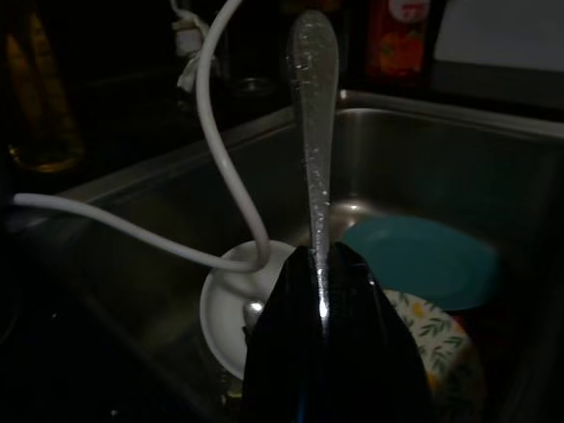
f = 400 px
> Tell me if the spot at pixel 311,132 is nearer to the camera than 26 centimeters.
yes
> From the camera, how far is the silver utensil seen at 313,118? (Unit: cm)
11.0
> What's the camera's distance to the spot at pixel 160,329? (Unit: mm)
414
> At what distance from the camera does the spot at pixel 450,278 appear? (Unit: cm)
47.7
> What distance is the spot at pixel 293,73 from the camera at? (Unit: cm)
11.7
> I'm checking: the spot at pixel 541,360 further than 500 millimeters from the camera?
no
